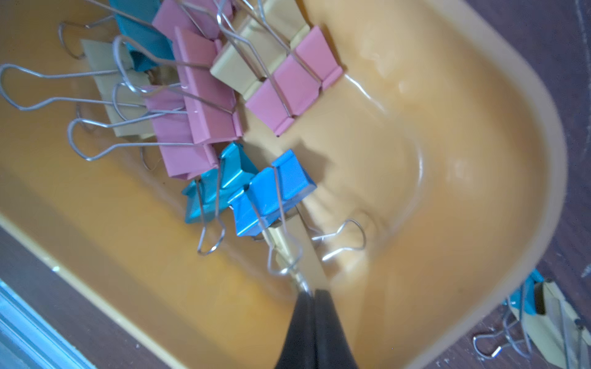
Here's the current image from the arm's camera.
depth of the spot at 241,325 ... 12.1 cm
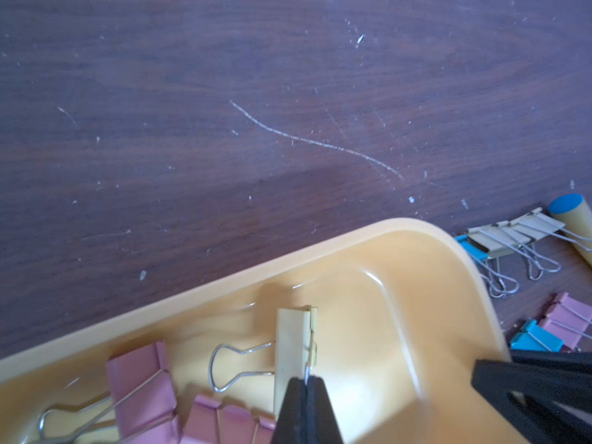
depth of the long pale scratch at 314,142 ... 18.6 cm
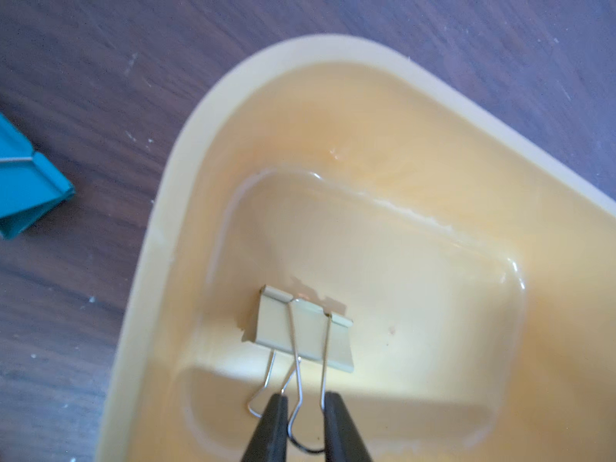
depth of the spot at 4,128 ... 8.6 cm
